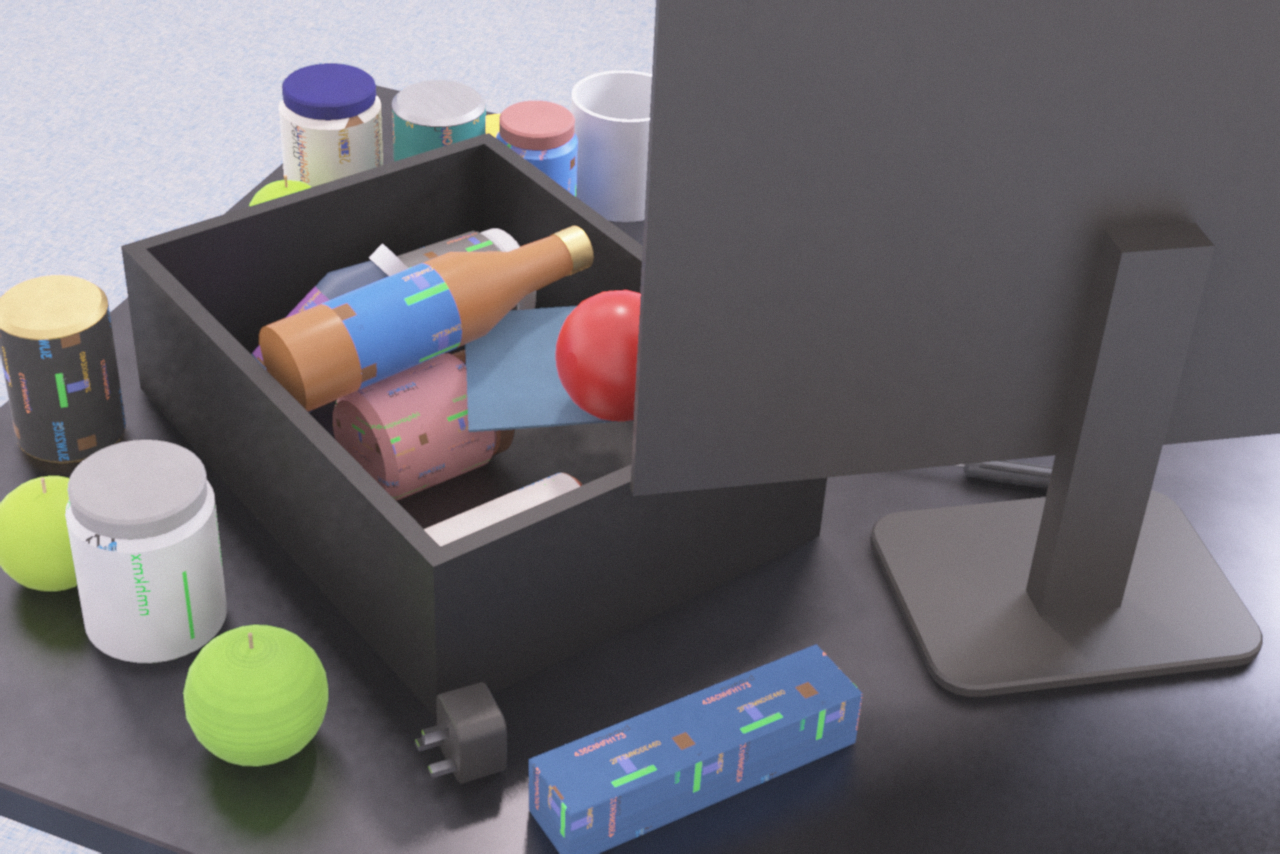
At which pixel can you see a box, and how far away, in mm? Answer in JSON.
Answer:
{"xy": [692, 752], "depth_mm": 1075}

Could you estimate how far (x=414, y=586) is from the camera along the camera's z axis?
110.3 centimetres

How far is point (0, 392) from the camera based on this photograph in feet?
9.34

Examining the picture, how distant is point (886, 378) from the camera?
3.662ft

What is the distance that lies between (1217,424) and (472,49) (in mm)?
2802

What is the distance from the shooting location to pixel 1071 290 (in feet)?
3.63

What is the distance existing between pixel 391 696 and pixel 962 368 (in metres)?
0.39

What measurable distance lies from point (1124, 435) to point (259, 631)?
1.693 ft

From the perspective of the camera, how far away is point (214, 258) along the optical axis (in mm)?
1359

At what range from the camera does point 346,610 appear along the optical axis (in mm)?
1205

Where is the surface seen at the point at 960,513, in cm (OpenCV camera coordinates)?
(21.6, 5.8, 130.4)

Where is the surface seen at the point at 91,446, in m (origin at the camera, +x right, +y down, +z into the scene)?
(-0.373, 0.013, 1.315)

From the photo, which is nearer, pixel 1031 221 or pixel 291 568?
pixel 1031 221

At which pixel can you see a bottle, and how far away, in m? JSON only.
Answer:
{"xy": [410, 316], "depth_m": 1.237}

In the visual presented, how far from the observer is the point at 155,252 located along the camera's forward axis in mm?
1326

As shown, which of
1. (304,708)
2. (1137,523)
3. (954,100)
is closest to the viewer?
(954,100)

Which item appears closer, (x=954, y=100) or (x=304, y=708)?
(x=954, y=100)

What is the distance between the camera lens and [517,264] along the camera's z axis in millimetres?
1290

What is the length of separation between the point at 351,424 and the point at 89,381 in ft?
0.59
